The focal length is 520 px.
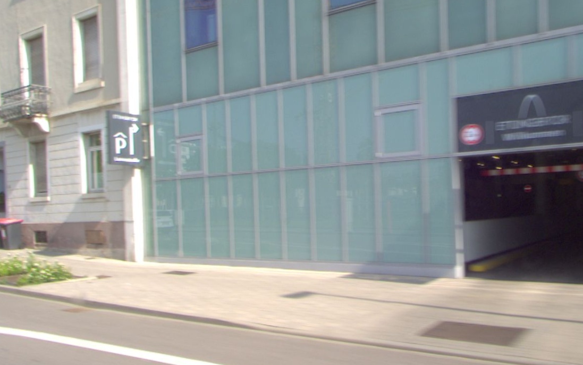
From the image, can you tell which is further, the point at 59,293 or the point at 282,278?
the point at 282,278

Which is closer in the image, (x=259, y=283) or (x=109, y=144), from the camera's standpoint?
(x=259, y=283)

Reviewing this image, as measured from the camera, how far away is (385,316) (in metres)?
7.82

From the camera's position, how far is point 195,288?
11.1 m

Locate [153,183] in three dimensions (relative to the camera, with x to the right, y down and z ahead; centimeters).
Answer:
(-422, 4, 1669)

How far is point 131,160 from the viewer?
1638 cm

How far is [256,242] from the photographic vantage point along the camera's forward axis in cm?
1407

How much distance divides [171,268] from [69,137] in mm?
7313

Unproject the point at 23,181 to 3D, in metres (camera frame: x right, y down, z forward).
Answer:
(-10.21, 0.02, 21.14)

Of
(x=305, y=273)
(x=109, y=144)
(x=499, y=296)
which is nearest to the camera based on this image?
(x=499, y=296)

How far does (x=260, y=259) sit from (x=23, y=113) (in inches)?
444

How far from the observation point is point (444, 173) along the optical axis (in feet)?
35.8

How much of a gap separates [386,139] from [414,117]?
813 mm

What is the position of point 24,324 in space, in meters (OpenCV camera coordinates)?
(-4.14, 2.15, 8.44)

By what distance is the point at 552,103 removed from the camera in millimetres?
9646

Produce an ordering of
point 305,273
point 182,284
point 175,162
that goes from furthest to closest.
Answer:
point 175,162, point 305,273, point 182,284

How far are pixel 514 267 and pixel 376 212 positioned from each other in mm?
3921

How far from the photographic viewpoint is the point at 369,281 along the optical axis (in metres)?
10.9

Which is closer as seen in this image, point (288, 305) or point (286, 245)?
point (288, 305)

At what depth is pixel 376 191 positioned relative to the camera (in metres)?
11.9

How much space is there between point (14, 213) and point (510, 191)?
44681 mm

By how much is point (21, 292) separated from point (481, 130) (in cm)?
1027

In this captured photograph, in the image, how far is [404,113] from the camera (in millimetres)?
11541
